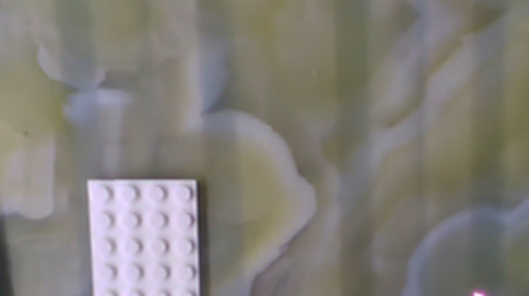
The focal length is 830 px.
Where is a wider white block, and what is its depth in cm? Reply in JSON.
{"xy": [147, 246], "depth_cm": 25.0}
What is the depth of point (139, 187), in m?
0.25
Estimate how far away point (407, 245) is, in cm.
25.6
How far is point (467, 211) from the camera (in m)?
0.25
